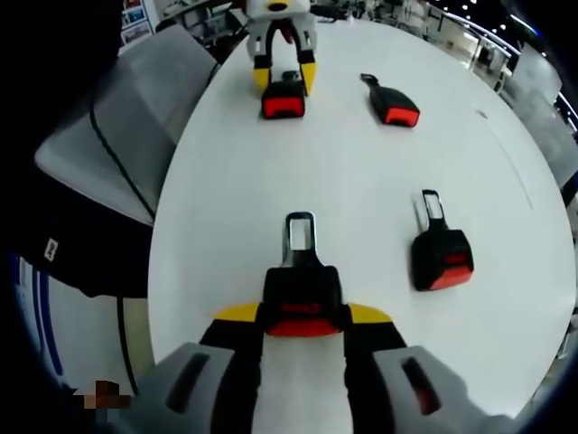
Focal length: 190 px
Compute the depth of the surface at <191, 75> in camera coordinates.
about 29.7 cm
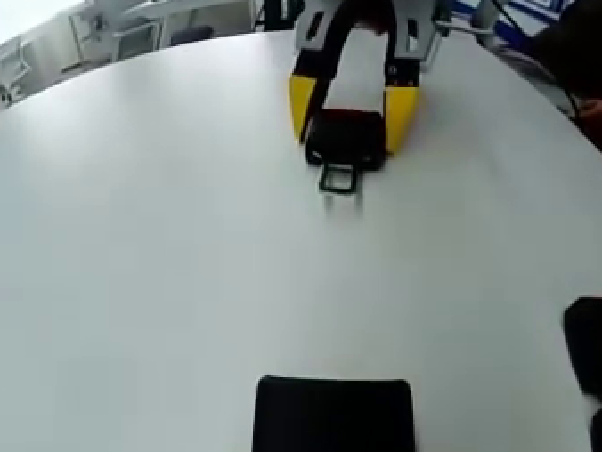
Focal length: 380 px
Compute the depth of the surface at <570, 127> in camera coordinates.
about 32.2 cm
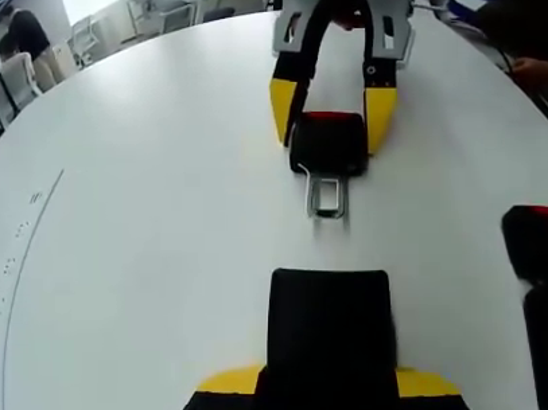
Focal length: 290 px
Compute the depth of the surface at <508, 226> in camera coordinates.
about 12.8 cm
